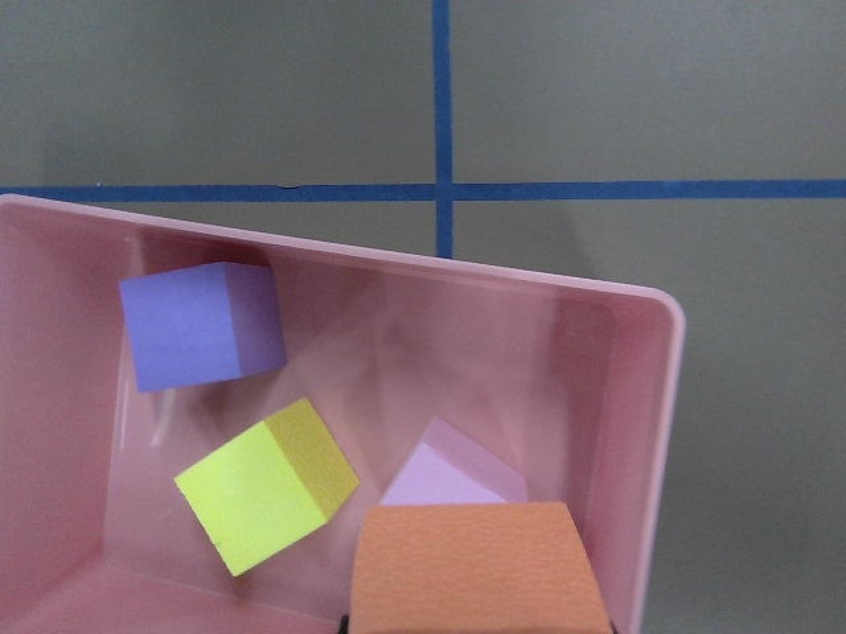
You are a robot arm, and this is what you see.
**Question:** the purple block seen at <204, 324> how wide
Answer in centimeters. A rough figure will do.
**Answer:** 8 cm

**Question:** Give an estimate of the distance between the orange block seen at <444, 568> and the purple block seen at <204, 324>. Answer in centimeters. A rough figure will do.
**Answer:** 23 cm

**Question:** Which object lies further away from the lens, the purple block seen at <204, 324> or the orange block seen at <444, 568>?
**Answer:** the purple block

